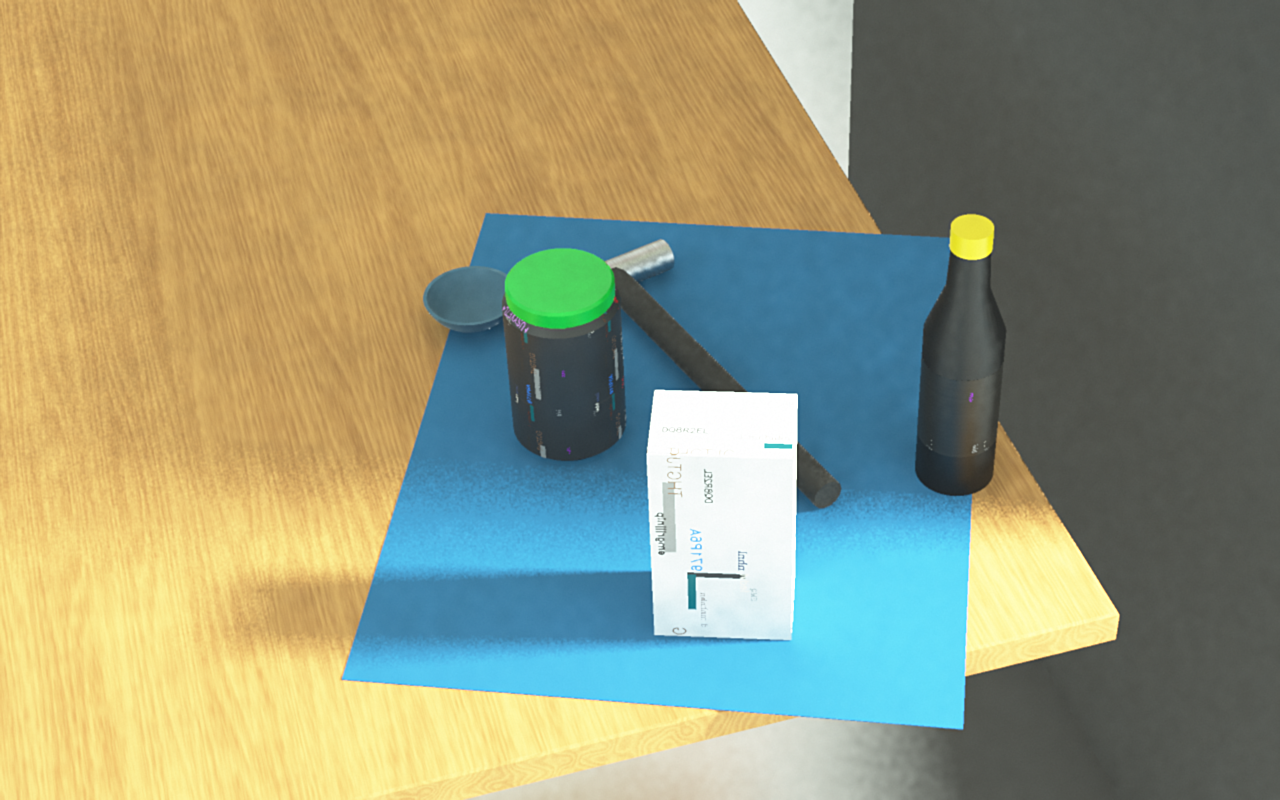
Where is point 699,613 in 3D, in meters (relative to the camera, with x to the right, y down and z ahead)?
(0.042, 0.151, 1.625)

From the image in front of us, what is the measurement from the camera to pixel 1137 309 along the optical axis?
88.01 inches

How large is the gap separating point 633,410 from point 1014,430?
3.029 feet

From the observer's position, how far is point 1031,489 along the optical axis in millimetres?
1746

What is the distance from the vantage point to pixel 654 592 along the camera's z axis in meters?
1.615

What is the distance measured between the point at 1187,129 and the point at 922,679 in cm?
68.6

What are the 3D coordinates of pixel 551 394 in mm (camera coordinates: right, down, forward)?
(-67, -4, 1735)

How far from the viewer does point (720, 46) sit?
2.227 m

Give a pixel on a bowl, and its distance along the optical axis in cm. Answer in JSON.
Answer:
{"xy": [466, 298], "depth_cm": 193.6}

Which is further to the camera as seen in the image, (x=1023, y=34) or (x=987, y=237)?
(x=1023, y=34)

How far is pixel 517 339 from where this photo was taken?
1.716 meters

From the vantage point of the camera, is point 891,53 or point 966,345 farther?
point 891,53

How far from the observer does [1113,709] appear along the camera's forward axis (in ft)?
8.278

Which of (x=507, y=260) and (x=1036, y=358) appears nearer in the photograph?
(x=507, y=260)

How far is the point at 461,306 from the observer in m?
1.929

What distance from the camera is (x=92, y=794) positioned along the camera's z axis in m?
1.553

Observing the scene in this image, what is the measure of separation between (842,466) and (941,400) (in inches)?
4.68

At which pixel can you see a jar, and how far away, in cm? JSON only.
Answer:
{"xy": [564, 354], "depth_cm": 170.8}

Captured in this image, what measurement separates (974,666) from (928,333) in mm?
241
